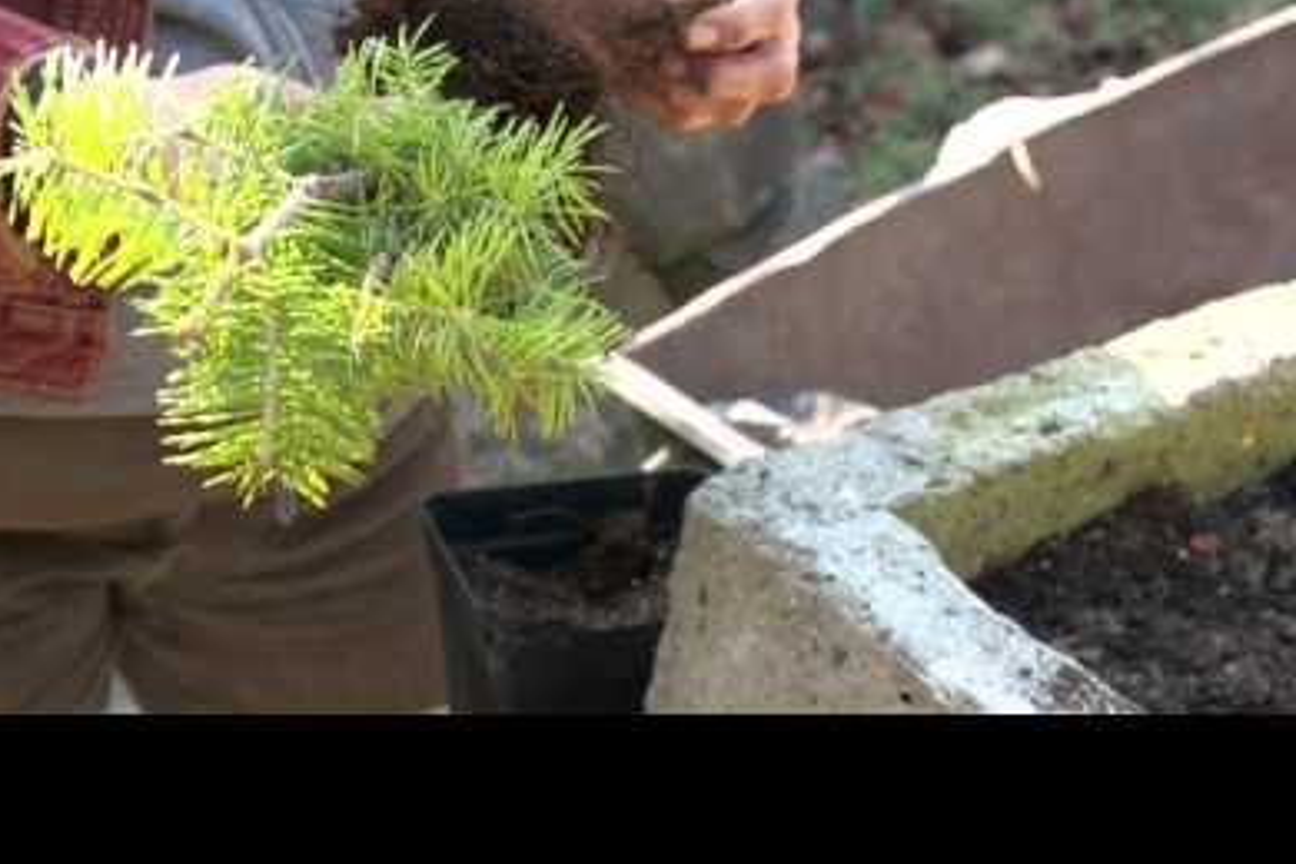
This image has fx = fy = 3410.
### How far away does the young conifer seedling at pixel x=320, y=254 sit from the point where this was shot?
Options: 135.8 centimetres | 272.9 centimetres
135.8 centimetres

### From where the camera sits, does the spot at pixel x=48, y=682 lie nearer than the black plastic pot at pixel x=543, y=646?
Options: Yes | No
No

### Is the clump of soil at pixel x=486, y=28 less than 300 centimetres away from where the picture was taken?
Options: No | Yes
Yes

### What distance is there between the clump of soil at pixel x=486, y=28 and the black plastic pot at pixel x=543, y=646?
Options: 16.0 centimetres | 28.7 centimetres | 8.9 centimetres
28.7 centimetres

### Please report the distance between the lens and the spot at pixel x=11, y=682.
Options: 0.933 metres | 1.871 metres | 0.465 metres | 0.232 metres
1.871 metres

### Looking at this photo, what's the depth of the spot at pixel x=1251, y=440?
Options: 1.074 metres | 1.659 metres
1.659 metres

